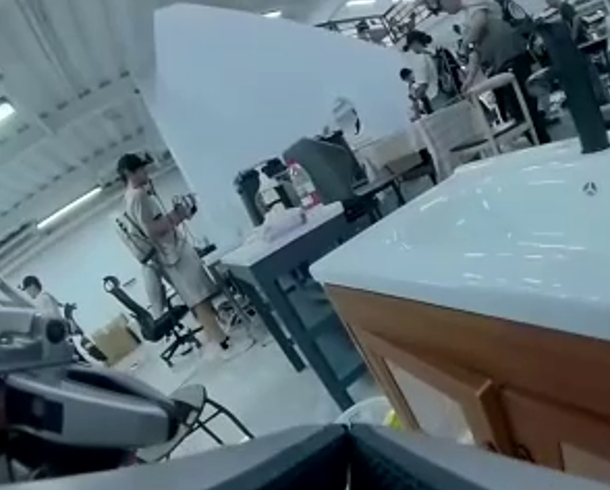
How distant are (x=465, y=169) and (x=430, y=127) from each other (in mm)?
1409

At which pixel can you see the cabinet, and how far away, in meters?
(606, 430), 0.129 meters

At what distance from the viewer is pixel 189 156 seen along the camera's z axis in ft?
10.635

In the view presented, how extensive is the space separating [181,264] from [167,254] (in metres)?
0.141

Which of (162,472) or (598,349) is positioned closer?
(162,472)

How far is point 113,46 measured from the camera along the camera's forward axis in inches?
100.08

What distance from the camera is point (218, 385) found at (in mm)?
2184

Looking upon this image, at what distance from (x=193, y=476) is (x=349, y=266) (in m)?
0.346

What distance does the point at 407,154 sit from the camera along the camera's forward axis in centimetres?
208.2

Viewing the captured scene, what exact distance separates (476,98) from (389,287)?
158.2 centimetres

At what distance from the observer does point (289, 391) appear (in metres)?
1.650

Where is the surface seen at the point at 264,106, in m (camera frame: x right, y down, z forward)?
(-0.490, -1.599, 3.565)

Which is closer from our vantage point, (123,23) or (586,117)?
(586,117)

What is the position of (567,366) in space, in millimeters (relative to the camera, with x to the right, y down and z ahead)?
(165, 75, 148)

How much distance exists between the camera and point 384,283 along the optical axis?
30.9 centimetres

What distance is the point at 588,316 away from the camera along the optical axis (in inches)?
4.85

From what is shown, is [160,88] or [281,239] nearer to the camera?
[281,239]

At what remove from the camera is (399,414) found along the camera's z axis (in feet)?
1.645
